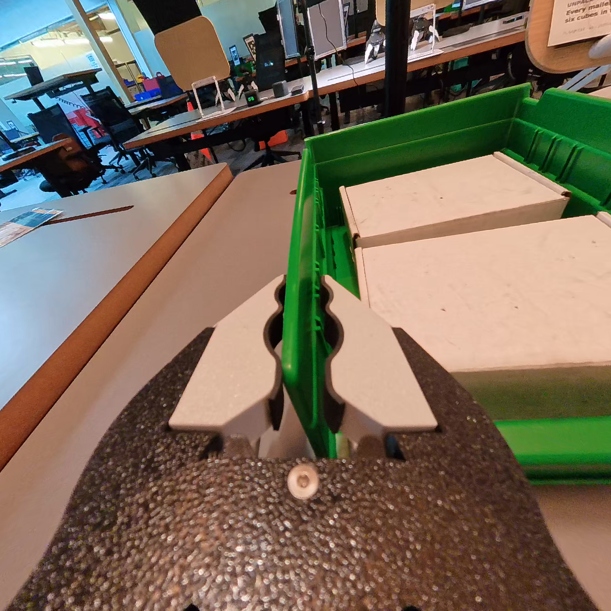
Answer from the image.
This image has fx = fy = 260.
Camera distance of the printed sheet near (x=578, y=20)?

10.9 in

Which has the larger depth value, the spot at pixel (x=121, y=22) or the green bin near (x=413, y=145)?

the spot at pixel (x=121, y=22)

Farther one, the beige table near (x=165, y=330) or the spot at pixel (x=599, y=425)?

the beige table near (x=165, y=330)

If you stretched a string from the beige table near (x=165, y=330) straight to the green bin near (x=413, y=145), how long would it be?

12.7 in

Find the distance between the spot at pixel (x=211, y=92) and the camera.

71.3 in

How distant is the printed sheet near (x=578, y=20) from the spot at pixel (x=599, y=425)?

17.2 in

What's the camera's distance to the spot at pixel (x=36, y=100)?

150.1 in

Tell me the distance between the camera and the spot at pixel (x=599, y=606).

3.9 in

